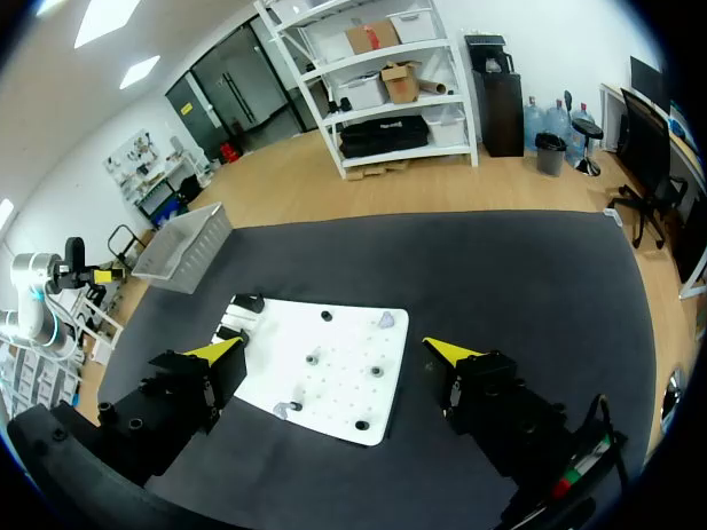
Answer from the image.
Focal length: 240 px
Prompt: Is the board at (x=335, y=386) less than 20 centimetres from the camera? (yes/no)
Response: No.

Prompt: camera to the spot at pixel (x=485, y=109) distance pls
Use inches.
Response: 53 inches.

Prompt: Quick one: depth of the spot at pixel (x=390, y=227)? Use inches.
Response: Around 15 inches.

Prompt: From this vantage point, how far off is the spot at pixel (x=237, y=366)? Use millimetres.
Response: Depth: 97 millimetres.

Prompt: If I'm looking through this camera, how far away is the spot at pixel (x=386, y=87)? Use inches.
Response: Somewhere near 54 inches.

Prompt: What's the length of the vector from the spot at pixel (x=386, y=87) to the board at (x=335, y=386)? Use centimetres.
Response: Around 182 centimetres, point to point.

